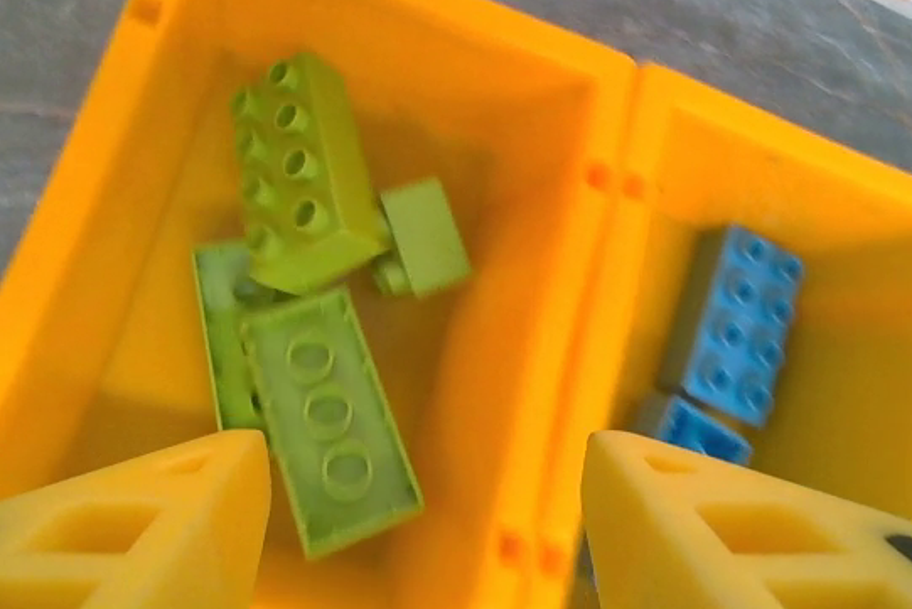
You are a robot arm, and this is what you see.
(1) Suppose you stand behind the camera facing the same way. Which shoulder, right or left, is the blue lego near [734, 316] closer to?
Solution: Right.
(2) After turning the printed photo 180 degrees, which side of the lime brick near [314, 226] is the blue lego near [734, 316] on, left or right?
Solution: Left.
